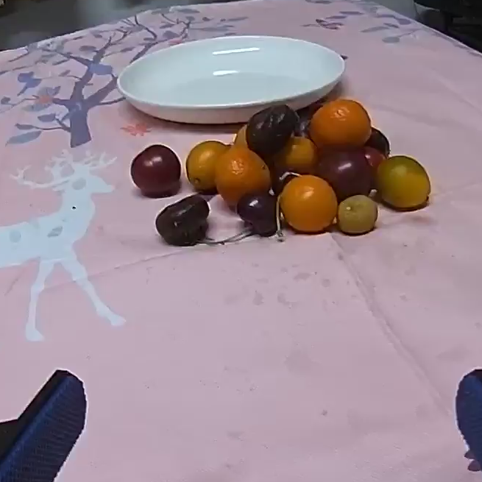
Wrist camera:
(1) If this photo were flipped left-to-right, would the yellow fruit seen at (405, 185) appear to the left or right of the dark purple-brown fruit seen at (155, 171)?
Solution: Left.
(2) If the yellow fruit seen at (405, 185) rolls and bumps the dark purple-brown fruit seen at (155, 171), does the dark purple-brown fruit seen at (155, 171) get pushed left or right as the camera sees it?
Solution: Left.
